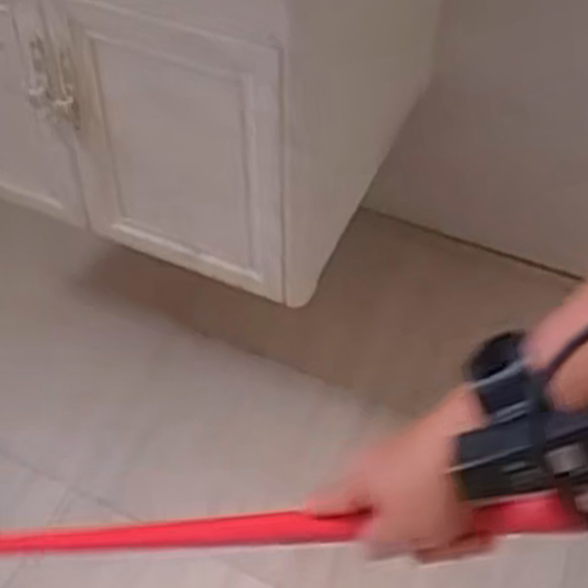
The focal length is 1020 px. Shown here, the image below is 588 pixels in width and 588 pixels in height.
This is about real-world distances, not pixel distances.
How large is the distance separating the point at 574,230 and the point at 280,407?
1.934 feet

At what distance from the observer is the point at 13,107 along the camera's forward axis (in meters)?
1.072

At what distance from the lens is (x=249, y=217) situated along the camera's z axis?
3.542ft

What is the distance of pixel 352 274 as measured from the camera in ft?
4.933

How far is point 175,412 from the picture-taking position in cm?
139.0

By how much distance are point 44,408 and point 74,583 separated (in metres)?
0.253

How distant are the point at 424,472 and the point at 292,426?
83.0 cm

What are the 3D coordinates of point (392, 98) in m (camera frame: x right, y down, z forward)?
(0.112, -0.225, 1.171)

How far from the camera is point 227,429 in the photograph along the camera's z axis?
1378mm

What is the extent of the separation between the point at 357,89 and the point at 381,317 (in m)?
0.525

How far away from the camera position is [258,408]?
139.0 centimetres

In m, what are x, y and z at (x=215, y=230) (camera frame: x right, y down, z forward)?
(-0.087, -0.070, 1.113)

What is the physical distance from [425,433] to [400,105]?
742 millimetres

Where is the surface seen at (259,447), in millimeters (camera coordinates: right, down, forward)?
(-48, 199, 1362)

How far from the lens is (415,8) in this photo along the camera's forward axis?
115.1 centimetres

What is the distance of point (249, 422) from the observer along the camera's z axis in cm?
137.9

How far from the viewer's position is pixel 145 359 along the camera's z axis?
1.443m

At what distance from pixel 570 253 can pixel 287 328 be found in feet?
1.651
